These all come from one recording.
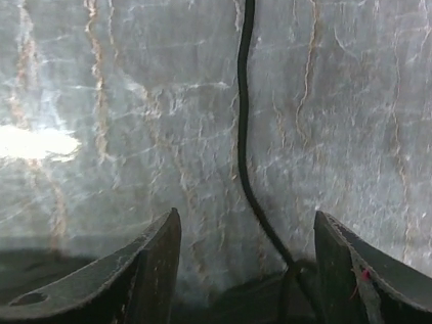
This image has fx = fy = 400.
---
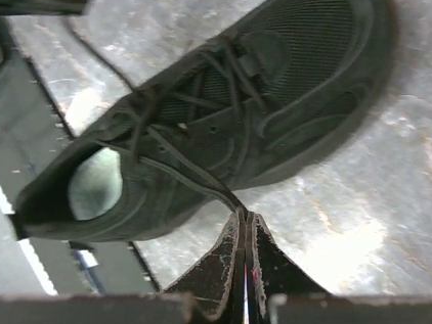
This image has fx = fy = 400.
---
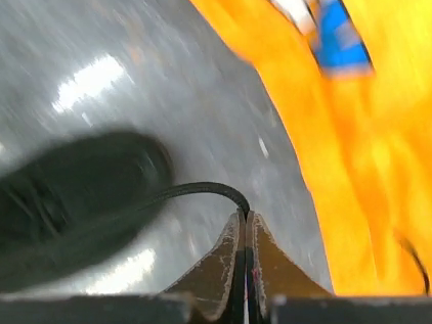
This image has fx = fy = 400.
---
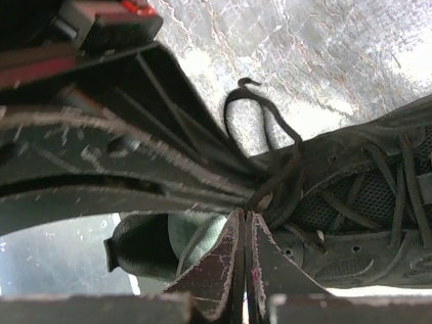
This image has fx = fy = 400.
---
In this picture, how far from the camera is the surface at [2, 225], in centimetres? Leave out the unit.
11.2
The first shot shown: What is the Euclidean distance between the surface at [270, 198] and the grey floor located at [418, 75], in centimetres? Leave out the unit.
9.7
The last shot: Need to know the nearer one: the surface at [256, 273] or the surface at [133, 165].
surface at [256, 273]
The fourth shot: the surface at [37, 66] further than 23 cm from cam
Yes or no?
no
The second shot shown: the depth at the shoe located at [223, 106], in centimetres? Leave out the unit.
22.4
